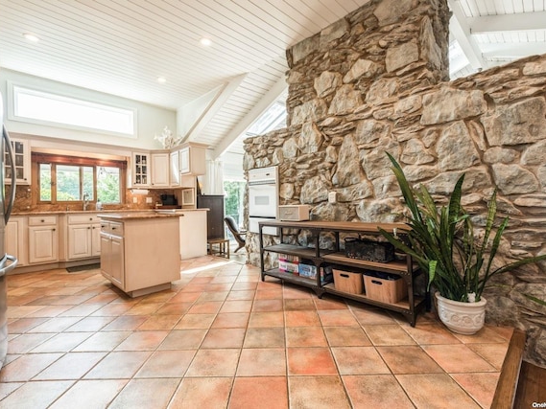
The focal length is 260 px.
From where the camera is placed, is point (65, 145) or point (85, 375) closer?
point (85, 375)

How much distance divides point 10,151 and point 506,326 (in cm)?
366

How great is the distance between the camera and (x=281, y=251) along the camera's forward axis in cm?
311

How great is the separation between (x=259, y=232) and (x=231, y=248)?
2925 millimetres

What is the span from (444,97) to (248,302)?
2618 mm

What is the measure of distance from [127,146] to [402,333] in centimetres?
560

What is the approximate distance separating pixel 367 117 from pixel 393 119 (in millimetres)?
296

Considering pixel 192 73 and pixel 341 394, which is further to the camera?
pixel 192 73

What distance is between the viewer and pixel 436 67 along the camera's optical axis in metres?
2.70

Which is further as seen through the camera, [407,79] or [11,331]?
[407,79]

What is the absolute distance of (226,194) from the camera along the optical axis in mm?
7146

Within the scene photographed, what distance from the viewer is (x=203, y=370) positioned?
157 cm

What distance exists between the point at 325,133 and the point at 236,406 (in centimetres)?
283

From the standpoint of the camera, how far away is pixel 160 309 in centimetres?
246

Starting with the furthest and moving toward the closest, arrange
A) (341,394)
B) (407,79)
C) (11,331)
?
(407,79) > (11,331) > (341,394)

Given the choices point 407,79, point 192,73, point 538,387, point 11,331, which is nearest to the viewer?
point 538,387

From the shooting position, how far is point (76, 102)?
481cm

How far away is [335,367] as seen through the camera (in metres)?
1.60

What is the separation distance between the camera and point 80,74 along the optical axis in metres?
4.27

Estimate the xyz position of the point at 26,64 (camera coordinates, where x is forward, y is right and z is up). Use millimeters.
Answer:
(3963, -3809, 2160)

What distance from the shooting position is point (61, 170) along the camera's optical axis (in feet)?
15.5

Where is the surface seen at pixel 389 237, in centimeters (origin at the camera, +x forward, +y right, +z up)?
(206, 89, -25)

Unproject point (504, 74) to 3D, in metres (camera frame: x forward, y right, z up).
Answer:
(2.06, 1.75, 0.99)
